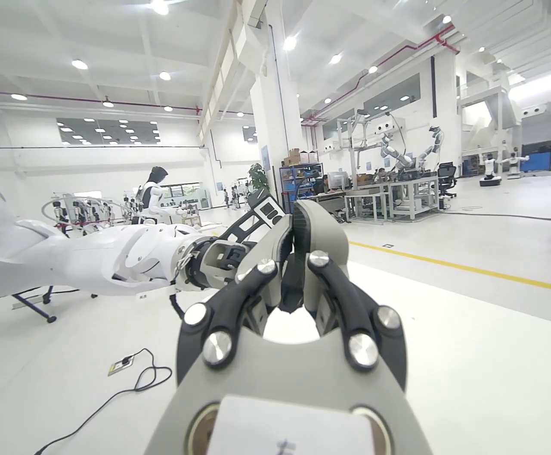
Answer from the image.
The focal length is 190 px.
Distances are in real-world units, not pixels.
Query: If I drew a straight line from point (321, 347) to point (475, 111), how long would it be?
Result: Somewhere around 29.0 feet.
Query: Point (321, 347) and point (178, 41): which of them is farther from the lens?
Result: The more distant is point (178, 41).
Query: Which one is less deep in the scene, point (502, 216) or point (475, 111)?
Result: That's point (502, 216).
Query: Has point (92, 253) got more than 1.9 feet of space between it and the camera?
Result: no
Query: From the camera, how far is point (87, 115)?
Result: Close to 20.6 feet.
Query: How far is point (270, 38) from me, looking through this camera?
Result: That's 15.2 feet.
